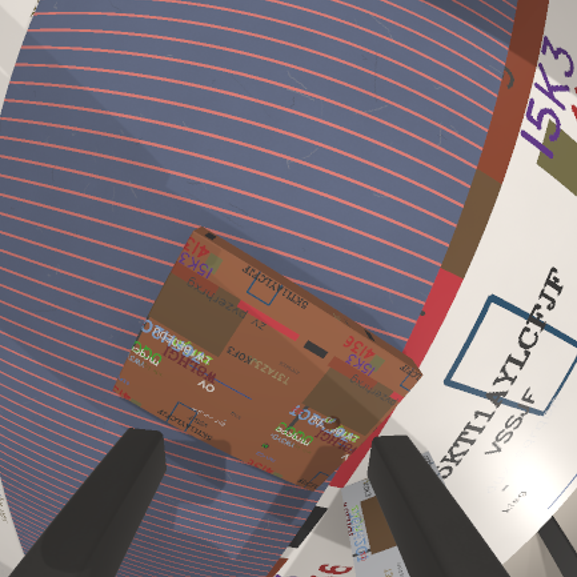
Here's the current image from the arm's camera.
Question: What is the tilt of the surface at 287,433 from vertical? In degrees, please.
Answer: 90 deg

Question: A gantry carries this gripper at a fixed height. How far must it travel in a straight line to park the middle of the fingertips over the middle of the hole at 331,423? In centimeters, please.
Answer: 2.9cm

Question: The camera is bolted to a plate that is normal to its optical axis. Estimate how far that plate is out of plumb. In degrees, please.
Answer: 74 deg

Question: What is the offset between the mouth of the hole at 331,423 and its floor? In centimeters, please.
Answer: 0.5cm

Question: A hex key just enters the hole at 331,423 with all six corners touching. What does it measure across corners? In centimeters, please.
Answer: 0.7cm

